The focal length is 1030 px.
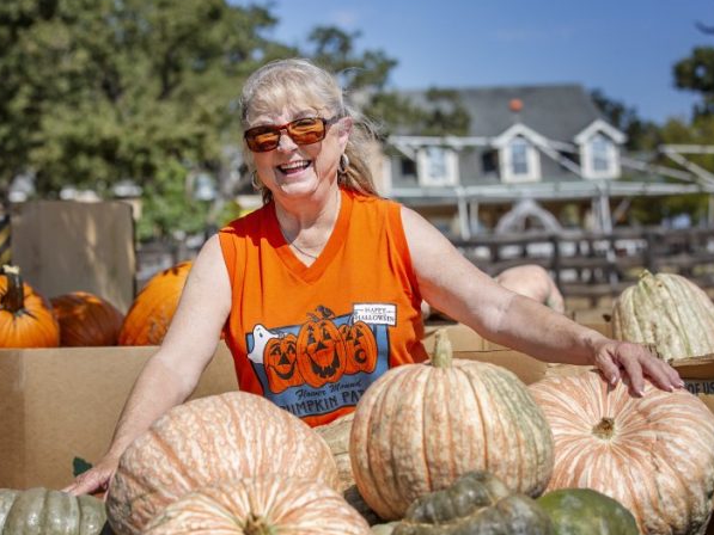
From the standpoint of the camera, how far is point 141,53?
31234 millimetres

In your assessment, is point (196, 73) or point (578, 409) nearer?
point (578, 409)

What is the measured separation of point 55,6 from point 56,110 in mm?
4899

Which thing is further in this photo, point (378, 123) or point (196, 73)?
point (196, 73)

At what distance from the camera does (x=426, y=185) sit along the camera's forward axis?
150 feet

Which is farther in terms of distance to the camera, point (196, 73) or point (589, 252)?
point (196, 73)

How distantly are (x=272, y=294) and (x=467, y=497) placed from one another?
1.40 metres

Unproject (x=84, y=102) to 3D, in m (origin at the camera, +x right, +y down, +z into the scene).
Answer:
(-7.71, -4.68, 28.88)

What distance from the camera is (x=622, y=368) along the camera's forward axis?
2.66 meters

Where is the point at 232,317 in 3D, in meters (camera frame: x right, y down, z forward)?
(-0.40, 0.16, 3.27)

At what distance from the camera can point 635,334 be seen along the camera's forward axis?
413 cm

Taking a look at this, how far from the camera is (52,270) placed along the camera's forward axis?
603 cm

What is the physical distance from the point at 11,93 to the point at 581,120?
31638 mm

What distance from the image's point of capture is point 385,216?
3.37 meters

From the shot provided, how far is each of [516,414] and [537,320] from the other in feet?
2.38

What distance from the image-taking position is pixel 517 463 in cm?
220

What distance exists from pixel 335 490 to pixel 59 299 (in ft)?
12.1

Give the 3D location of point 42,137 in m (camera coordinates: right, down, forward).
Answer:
(-8.28, -3.42, 26.90)

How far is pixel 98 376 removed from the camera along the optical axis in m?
4.02

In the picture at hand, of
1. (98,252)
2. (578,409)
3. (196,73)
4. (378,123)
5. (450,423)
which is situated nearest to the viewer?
(450,423)

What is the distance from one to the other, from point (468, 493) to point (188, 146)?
89.2 ft

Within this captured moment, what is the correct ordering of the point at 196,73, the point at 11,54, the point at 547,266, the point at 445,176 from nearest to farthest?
1. the point at 547,266
2. the point at 11,54
3. the point at 196,73
4. the point at 445,176

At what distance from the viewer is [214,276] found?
3.25 meters
